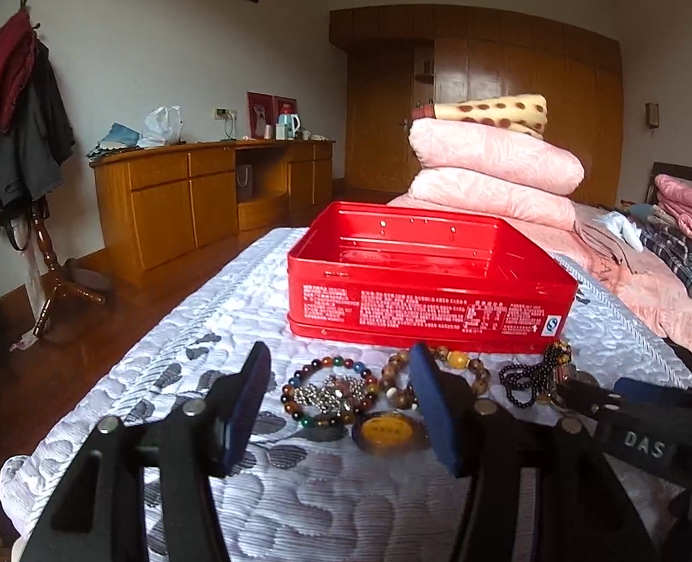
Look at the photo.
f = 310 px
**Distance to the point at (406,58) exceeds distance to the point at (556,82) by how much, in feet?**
3.0 feet

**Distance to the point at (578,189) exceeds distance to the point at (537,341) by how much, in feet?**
8.0 feet

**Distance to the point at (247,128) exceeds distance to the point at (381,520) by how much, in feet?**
7.4 feet

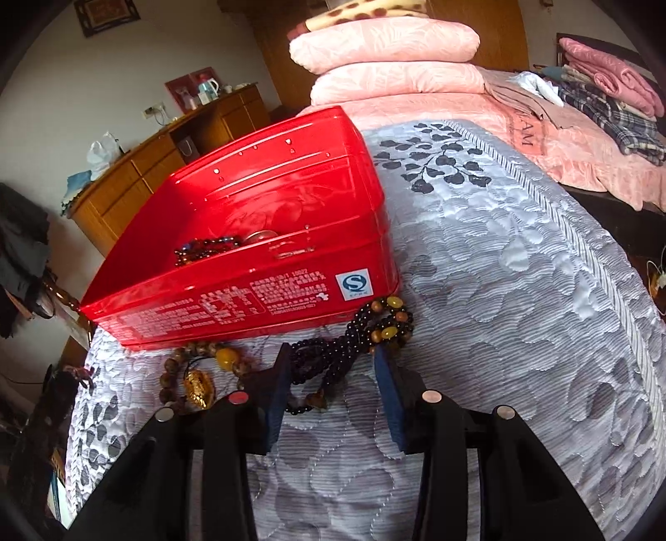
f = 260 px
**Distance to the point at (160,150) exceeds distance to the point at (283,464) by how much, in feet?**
3.8 feet

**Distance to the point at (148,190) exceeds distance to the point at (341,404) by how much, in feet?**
3.7 feet

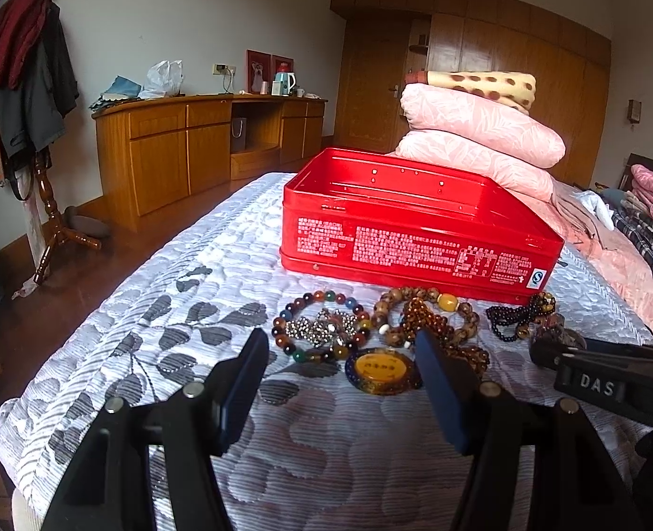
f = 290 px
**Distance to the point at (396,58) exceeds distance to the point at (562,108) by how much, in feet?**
3.2 feet

